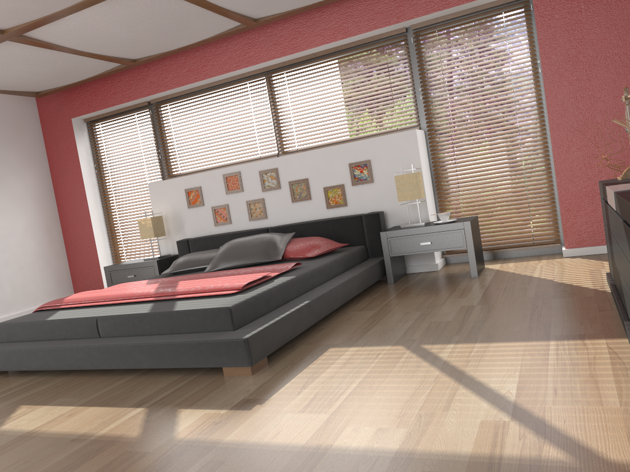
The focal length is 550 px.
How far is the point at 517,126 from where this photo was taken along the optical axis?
4464mm

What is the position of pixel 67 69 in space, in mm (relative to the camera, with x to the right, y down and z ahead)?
(-2322, -1570, 5128)

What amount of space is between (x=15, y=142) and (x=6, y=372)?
353 centimetres

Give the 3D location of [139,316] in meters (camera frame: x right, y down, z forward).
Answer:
(-0.96, 0.44, 3.00)

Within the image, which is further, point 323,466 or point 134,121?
point 134,121

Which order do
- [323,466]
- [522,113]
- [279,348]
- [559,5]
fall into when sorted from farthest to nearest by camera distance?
[522,113] > [559,5] > [279,348] > [323,466]

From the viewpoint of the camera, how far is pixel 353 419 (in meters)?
1.91

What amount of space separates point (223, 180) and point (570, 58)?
10.4ft

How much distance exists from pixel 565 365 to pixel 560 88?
2.77 metres

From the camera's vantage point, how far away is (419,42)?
4732 millimetres

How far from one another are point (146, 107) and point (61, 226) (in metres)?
1.81

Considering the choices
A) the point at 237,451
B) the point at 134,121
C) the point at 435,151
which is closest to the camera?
the point at 237,451

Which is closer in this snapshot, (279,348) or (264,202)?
(279,348)

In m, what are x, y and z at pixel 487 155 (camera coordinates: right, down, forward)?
(1.47, -0.69, 4.65)

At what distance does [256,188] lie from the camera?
206 inches

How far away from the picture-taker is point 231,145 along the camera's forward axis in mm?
5604

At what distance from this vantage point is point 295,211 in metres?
5.09

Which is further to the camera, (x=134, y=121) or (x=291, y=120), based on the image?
(x=134, y=121)

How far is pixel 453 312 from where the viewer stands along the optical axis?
314 cm

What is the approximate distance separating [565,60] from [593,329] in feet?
8.17

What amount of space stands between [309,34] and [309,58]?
0.24 metres

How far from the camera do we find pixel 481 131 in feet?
15.1

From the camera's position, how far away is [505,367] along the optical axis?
216cm
